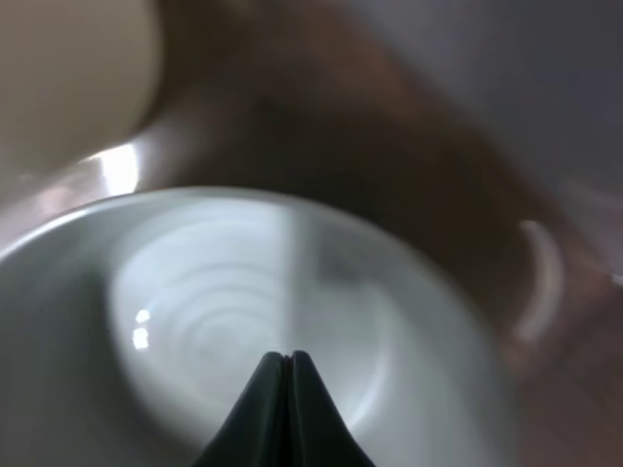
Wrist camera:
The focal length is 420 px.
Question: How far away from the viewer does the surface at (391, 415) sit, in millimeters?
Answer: 141 millimeters

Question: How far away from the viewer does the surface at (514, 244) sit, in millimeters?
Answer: 129 millimeters

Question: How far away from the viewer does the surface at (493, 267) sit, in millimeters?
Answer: 131 millimeters

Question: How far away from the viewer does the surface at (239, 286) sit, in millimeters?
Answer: 124 millimeters

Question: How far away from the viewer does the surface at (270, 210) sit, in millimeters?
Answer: 116 millimeters

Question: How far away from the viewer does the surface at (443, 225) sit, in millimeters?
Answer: 125 millimeters

